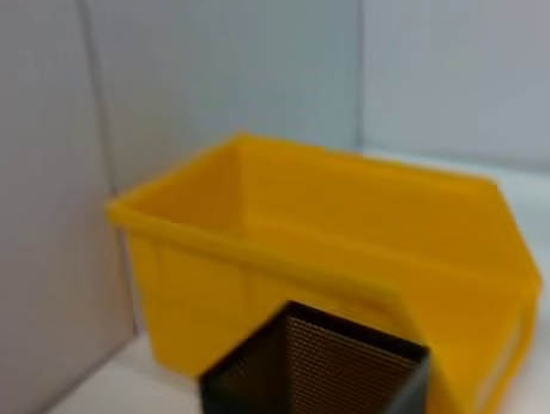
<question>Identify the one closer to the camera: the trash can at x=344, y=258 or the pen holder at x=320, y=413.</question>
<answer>The pen holder</answer>
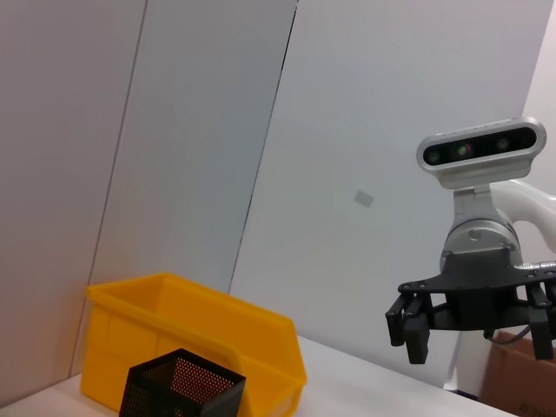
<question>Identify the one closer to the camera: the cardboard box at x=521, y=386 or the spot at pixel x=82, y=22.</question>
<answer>The spot at pixel x=82, y=22</answer>
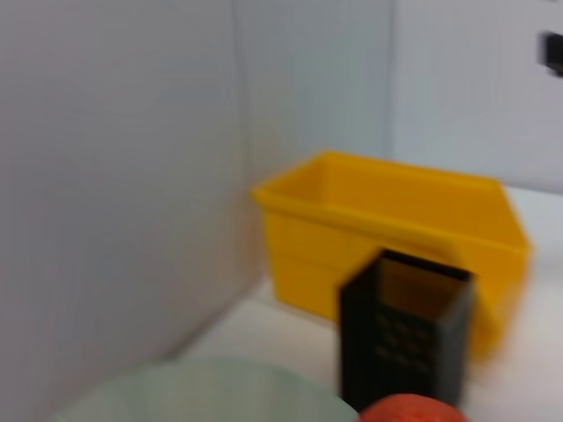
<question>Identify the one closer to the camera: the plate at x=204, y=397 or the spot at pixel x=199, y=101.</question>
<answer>The plate at x=204, y=397</answer>
